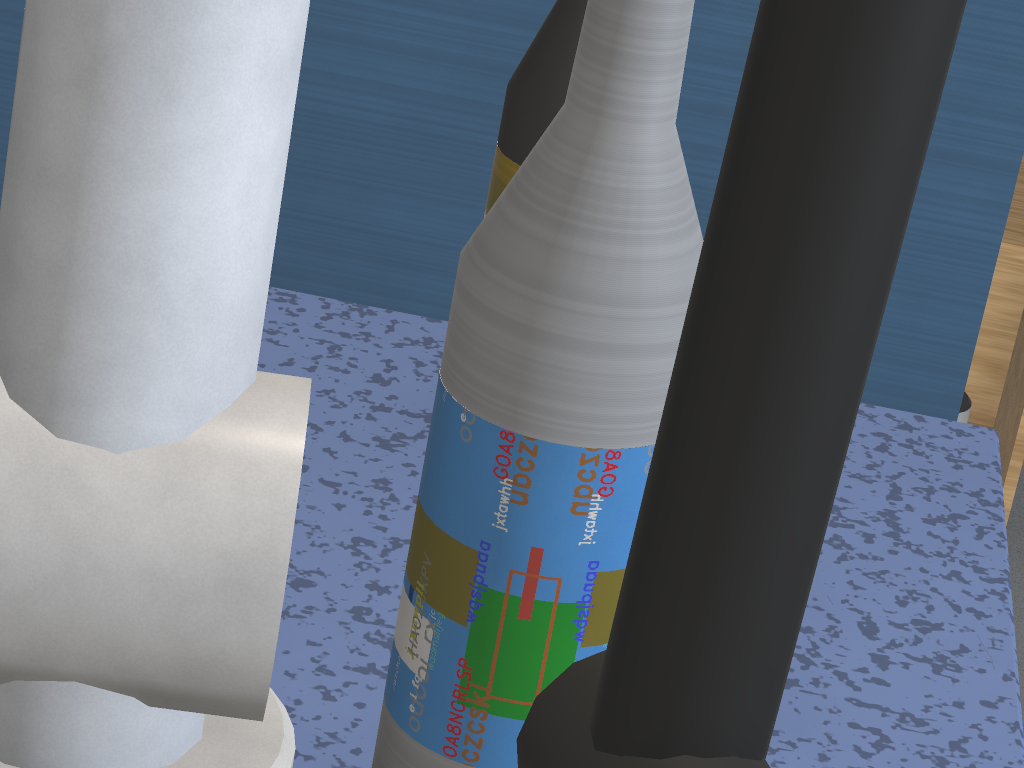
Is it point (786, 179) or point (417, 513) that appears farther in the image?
point (417, 513)

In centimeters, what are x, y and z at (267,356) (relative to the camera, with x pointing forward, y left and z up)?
(127.7, 9.9, 1.1)

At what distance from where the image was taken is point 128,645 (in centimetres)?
87.8

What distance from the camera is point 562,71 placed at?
1178 mm

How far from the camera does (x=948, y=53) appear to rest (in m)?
0.741

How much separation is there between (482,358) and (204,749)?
0.147 metres

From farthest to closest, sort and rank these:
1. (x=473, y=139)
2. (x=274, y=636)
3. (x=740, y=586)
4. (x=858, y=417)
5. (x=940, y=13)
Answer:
(x=473, y=139) > (x=858, y=417) > (x=274, y=636) > (x=740, y=586) > (x=940, y=13)

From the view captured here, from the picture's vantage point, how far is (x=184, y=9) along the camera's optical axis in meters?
0.840

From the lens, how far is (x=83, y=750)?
35.59 inches

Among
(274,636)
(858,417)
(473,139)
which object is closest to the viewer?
(274,636)

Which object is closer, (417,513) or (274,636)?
(274,636)

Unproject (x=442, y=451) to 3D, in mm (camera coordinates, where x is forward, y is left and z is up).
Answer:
(918, 20, -20)

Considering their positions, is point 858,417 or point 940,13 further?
point 858,417

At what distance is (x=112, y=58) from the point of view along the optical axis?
84.4 cm

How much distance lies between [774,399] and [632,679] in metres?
0.089

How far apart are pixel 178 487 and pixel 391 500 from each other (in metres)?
0.312

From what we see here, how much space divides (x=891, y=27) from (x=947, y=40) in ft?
0.062

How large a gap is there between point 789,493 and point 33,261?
0.227m

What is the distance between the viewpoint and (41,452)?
868 millimetres

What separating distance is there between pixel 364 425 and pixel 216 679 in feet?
1.165

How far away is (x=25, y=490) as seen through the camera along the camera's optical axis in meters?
0.865

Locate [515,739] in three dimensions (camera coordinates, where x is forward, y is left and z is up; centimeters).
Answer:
(93.4, -0.1, -10.5)

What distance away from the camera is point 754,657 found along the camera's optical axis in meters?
0.796
